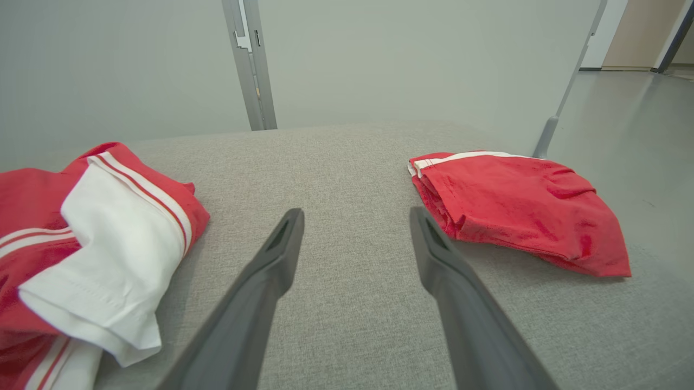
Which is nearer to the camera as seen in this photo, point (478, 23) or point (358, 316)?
point (358, 316)

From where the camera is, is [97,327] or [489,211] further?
[489,211]

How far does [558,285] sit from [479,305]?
213mm

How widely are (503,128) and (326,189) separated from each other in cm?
86.0

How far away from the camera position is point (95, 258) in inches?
6.04

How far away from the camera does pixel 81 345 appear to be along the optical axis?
0.546ft

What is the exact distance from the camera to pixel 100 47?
0.581 meters

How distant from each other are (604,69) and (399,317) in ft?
13.913

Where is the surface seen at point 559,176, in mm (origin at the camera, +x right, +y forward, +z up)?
(229, 276, 18)

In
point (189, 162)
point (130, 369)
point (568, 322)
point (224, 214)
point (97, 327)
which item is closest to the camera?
point (97, 327)

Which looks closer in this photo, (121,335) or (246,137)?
(121,335)

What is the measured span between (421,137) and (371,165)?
14.0 cm

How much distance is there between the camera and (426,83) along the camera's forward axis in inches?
30.47

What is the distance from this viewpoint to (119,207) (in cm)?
18.3

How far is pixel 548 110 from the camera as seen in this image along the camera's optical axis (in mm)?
896

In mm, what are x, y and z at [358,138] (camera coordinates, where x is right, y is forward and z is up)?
(22, 430, 90)

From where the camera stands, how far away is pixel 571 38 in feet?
2.504

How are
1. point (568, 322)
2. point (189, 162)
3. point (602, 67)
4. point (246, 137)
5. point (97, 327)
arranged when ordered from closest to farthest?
point (97, 327)
point (568, 322)
point (189, 162)
point (246, 137)
point (602, 67)

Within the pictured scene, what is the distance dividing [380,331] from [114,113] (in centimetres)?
84.0

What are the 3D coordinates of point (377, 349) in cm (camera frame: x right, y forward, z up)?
(2.2, 17.9, -10.6)

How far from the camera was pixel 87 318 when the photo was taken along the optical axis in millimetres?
134

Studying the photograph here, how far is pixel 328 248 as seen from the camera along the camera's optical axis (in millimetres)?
237

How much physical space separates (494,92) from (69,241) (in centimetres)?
99.7
